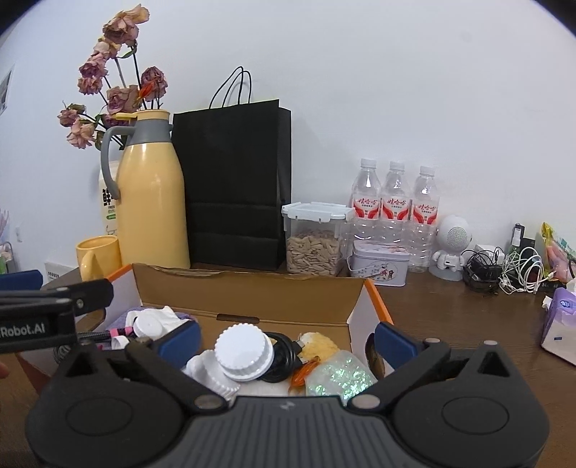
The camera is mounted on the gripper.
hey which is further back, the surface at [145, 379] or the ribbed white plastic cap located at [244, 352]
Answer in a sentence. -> Out of the surface at [145, 379] and the ribbed white plastic cap located at [244, 352], the one further from the camera is the ribbed white plastic cap located at [244, 352].
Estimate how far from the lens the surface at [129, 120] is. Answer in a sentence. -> Judging by eye, the surface at [129, 120] is 37.5 cm from the camera.
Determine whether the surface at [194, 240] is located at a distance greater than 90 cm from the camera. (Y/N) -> N.
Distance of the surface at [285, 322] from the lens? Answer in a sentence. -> The range from the camera to the surface at [285, 322] is 34.8 cm.
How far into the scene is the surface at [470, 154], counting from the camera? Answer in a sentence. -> Along the camera's viewing axis, the surface at [470, 154] is 47.1 cm out.
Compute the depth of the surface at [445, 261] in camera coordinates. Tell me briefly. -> The surface at [445, 261] is at a depth of 51.4 cm.
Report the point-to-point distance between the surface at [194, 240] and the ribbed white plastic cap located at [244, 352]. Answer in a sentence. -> The real-world distance between the surface at [194, 240] and the ribbed white plastic cap located at [244, 352] is approximately 43.2 cm.
